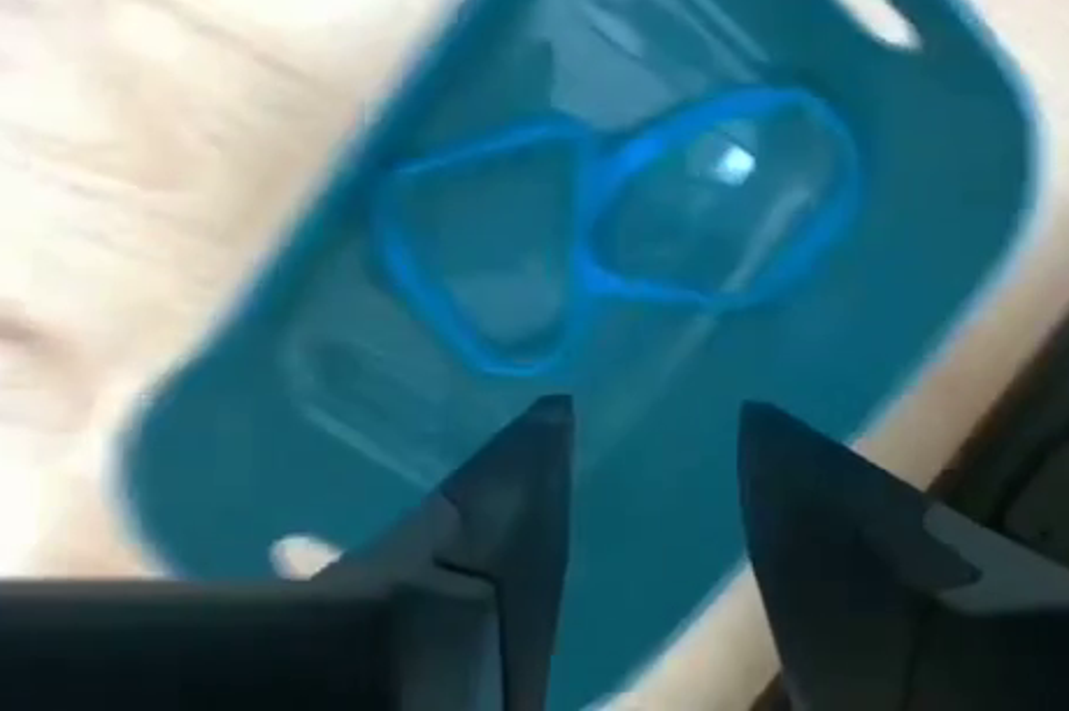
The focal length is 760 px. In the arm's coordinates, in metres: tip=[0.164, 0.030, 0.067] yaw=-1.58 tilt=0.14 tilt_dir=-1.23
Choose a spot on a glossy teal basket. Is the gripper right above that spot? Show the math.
Glossy teal basket: at (672, 207)
Where the gripper would land: (595, 277)
Offset right in the picture ≈ 0.018 m
Offset up in the picture ≈ 0.016 m
Picture right, in the arm's axes = (cos(yaw), sin(yaw)) = (cos(-1.58), sin(-1.58)) = (-0.009, -1.000)
Picture up, in the arm's axes = (-sin(yaw), cos(yaw)) = (1.000, -0.009)
Move = offset right × picture right + offset up × picture up = 0.018 × (-0.009, -1.000) + 0.016 × (1.000, -0.009) = (0.016, -0.018) m
New position = tip + move = (0.164, 0.030) + (0.016, -0.018) = (0.180, 0.012) m
Length of the move = √(0.016² + (-0.018)²) = 0.024 m
Lined up (within 0.02 m)? 0.024 ≥ 0.02, so no
